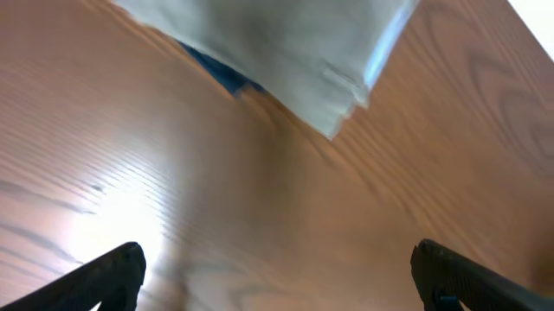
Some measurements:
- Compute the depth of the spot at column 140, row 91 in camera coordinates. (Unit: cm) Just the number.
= 29.7
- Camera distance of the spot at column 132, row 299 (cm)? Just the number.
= 8.9
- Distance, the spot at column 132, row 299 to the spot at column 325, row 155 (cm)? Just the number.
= 31.4
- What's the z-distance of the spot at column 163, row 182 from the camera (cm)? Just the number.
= 32.2
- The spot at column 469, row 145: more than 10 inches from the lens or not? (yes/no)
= Yes.
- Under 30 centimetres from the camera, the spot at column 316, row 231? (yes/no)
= No.
